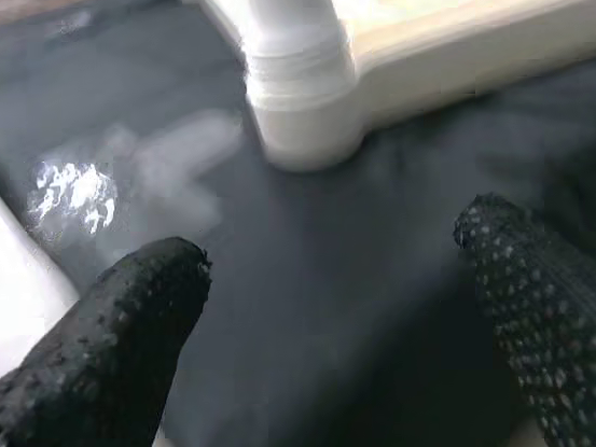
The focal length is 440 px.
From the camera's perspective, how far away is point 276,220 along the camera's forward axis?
0.197 m

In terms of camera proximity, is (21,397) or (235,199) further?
(235,199)

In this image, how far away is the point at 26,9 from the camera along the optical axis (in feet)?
2.429

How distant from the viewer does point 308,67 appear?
18.3cm

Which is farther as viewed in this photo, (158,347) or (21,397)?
(158,347)

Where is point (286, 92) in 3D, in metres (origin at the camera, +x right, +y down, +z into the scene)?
(-0.005, -0.057, 0.188)

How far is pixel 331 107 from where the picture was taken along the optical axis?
19.1cm

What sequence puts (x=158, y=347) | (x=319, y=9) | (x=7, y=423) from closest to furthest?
(x=7, y=423) → (x=158, y=347) → (x=319, y=9)

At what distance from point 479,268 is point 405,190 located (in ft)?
0.367

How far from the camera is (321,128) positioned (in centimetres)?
19.6

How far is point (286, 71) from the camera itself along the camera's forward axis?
0.184 m

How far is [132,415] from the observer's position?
67 mm

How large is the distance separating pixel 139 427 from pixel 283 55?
15.3 cm

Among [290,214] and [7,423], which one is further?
[290,214]

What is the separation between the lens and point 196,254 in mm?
95

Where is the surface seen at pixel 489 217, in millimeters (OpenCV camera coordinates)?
(37, -1, 83)

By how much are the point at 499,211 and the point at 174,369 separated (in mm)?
69

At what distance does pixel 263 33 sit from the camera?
0.181 m

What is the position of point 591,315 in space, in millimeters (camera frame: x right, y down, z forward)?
(42, 13, 62)

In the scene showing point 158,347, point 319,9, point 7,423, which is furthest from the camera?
point 319,9

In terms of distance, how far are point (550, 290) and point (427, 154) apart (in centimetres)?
15.1

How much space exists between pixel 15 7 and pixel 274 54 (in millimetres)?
810

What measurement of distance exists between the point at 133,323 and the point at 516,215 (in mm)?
70
